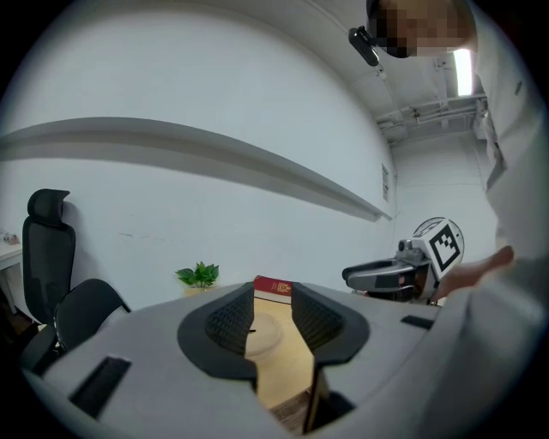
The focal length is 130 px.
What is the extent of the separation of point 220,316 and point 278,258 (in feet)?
2.709

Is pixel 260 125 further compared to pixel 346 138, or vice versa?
pixel 346 138

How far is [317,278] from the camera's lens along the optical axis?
3.624 feet

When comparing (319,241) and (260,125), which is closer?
(260,125)

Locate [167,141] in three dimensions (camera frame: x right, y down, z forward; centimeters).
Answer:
(-54.6, -39.6, 48.9)

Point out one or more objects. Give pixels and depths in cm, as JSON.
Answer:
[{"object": "box", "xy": [264, 330], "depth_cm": 34.0}]

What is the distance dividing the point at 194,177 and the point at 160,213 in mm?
242

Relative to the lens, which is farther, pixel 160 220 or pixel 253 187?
pixel 253 187

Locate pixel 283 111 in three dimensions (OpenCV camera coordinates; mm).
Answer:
(53, -655, 653)

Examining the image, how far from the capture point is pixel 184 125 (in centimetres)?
40.5

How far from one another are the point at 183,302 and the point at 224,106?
74.4cm

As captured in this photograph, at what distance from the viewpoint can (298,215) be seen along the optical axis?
3.080 ft

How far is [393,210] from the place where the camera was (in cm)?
201.7

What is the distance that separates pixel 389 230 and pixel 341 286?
1699 millimetres

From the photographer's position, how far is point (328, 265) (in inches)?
46.23

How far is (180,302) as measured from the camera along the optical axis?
6.9 cm

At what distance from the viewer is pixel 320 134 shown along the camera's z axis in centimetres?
82.3

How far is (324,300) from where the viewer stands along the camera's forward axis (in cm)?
7.6
